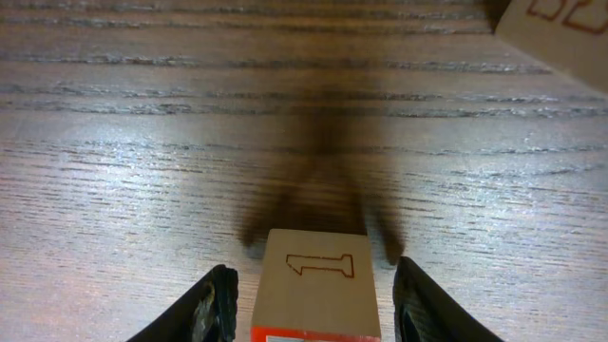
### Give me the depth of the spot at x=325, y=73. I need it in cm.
6.5 cm

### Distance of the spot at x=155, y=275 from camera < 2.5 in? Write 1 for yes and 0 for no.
0

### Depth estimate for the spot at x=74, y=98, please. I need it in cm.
7.3 cm

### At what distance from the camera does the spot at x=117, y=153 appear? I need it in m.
0.081 m

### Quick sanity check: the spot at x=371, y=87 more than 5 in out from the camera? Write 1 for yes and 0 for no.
0

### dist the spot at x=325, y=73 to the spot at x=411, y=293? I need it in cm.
5.9 cm

